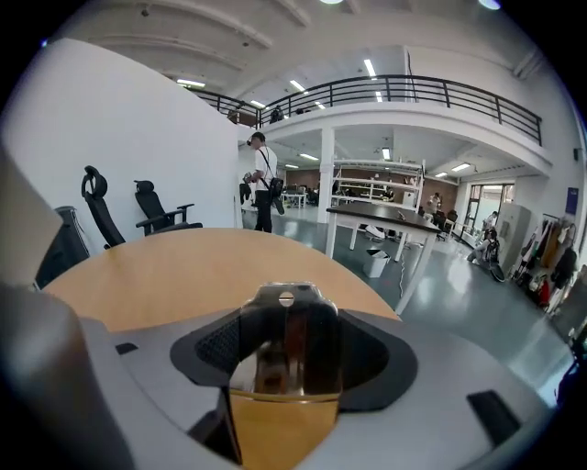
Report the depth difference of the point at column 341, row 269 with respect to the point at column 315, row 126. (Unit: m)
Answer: -2.57 m
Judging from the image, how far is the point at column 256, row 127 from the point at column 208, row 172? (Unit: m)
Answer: 3.31 m
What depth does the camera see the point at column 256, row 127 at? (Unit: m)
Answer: 3.90 m
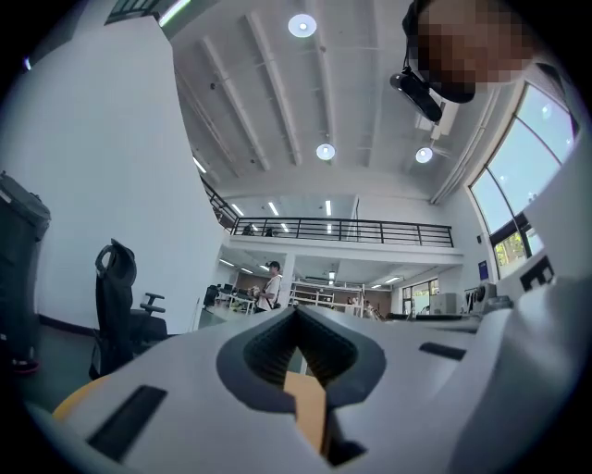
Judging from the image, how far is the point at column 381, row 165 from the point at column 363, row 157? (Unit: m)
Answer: 0.82 m
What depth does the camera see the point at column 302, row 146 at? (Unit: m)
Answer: 4.95 m
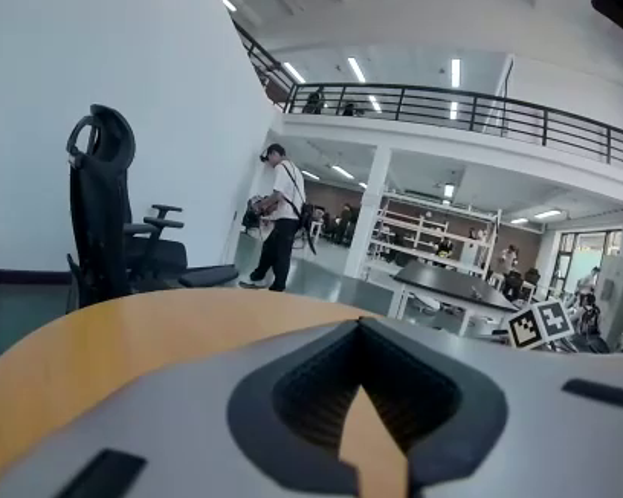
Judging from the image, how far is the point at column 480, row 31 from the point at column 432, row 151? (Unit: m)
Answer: 3.04 m
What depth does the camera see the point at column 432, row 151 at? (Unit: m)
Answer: 3.21 m
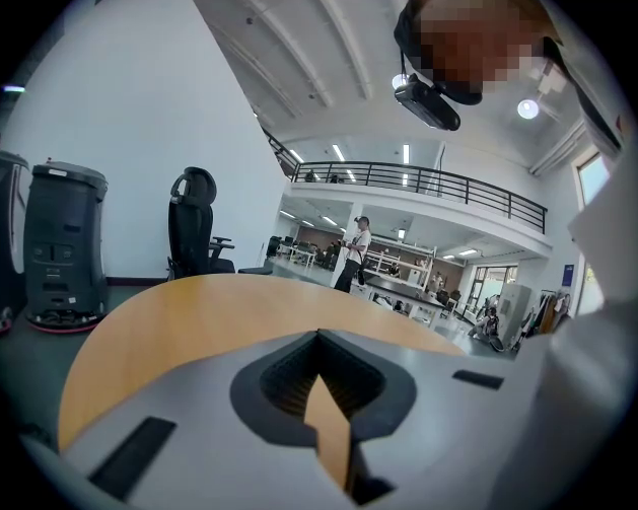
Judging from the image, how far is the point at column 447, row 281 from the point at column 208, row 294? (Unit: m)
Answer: 7.64 m
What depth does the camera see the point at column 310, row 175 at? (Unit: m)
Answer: 4.90 m
